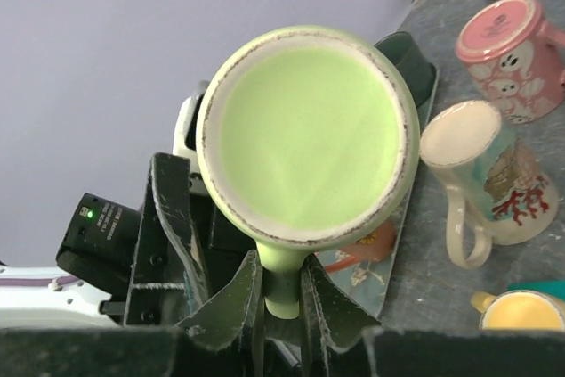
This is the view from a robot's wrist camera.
I need to know which of the pink mug at (508, 39) and the lime-green mug at (307, 124) is farther from the camera. Tell me briefly.
=> The pink mug is more distant.
Measure the width of the lime-green mug at (307, 124) from the image. Tell me briefly.
=> Best guess: 58 mm.
What depth does the camera see the cream mug at (503, 200) at? Tell me briefly.
=> Its depth is about 351 mm.
